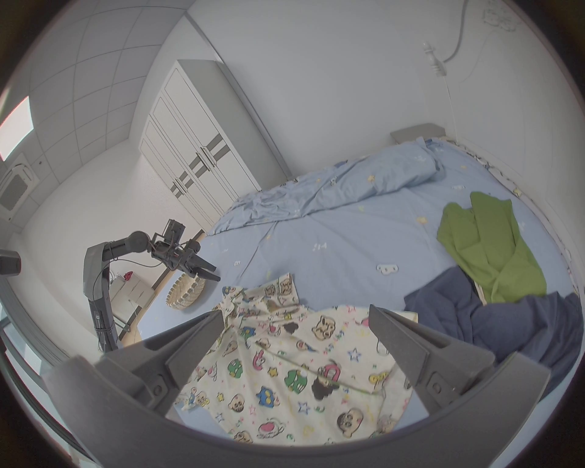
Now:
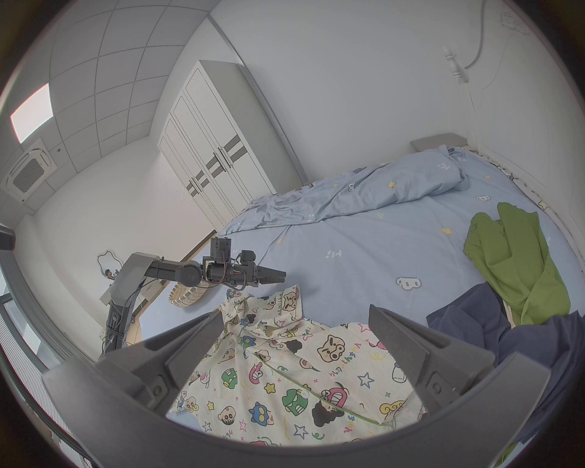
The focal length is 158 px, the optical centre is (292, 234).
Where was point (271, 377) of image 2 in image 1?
[273, 362]
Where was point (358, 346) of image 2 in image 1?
[346, 325]
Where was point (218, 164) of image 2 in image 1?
[202, 163]
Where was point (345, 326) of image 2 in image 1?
[335, 308]
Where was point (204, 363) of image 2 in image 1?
[209, 358]
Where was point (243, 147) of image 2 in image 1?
[226, 146]
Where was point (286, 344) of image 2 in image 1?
[284, 326]
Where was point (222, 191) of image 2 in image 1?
[207, 191]
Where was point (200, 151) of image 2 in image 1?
[182, 151]
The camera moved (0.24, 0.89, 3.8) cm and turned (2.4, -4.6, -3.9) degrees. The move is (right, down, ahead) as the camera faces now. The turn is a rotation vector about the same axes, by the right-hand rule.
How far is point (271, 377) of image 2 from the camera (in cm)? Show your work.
Same point in image 1: (273, 362)
Lens distortion: too large to triangulate
Estimated depth ≈ 24.1 cm
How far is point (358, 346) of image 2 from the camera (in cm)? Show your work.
Same point in image 1: (346, 325)
Lens distortion: too large to triangulate
Estimated depth ≈ 21.6 cm
